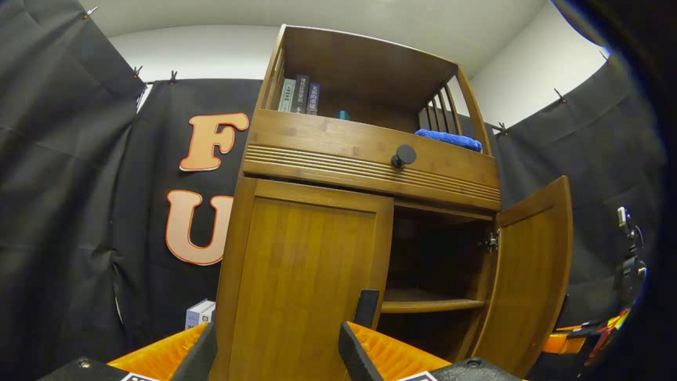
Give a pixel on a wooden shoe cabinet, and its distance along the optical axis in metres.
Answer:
[329, 262], 0.400 metres

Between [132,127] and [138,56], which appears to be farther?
[138,56]

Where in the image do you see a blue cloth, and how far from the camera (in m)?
(448, 139), 0.567 m

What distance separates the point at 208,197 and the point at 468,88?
1012mm

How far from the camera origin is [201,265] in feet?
2.618

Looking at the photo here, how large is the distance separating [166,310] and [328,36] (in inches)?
51.03

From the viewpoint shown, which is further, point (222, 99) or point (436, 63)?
point (222, 99)

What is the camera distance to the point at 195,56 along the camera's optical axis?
60.59 inches

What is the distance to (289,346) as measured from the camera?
351 mm

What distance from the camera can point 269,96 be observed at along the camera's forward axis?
557 mm

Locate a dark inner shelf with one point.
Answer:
(431,303)

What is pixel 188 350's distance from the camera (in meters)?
0.088

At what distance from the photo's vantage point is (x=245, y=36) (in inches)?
66.90

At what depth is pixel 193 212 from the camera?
82.1cm

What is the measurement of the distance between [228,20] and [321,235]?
8.316 ft

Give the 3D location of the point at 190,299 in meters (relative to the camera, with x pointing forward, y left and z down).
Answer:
(0.760, 0.551, 0.488)

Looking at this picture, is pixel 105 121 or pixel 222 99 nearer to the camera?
pixel 105 121

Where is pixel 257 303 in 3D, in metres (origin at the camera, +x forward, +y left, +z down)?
(0.353, 0.123, 0.210)

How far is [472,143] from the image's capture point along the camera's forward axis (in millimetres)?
562

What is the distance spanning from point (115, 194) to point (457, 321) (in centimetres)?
127.9
